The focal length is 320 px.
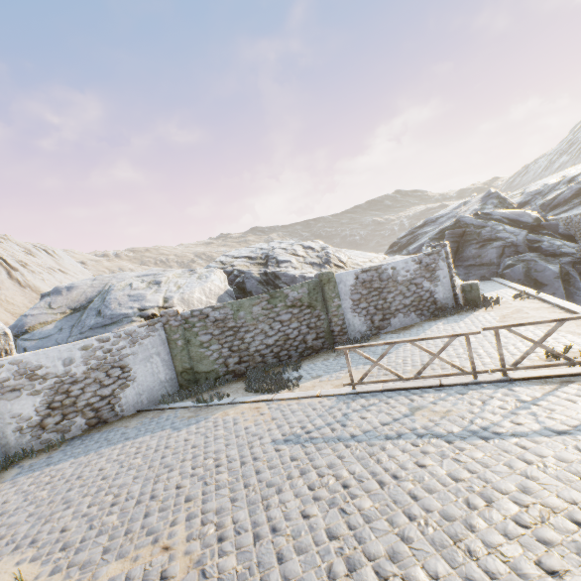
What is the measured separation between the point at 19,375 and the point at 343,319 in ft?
36.9

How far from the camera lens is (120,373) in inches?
433

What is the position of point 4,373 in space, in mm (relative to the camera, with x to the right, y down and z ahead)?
(-8655, 2522, 9526)

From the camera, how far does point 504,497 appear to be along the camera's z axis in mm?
4116

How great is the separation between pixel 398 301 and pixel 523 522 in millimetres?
10801

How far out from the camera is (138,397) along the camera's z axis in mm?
11207

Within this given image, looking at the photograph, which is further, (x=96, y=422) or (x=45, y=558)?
(x=96, y=422)

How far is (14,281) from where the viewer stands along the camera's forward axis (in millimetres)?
32130

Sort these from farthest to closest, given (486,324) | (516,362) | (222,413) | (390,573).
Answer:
(486,324), (222,413), (516,362), (390,573)

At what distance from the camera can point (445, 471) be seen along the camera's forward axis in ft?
15.8

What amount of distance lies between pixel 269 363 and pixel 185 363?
10.3ft

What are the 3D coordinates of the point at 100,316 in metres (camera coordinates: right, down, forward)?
(-7.79, 1.10, 12.96)

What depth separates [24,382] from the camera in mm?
9734

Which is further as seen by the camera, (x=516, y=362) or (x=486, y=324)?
(x=486, y=324)

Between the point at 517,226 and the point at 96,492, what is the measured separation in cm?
2622

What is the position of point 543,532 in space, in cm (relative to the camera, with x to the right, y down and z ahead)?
(284, 273, 353)

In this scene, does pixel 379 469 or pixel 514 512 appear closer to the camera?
pixel 514 512

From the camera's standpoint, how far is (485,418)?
591 centimetres

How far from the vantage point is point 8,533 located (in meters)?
5.84

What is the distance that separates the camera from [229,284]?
1957 cm

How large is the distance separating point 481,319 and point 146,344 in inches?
500

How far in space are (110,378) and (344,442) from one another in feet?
28.2

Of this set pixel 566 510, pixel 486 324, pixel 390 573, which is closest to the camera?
pixel 390 573
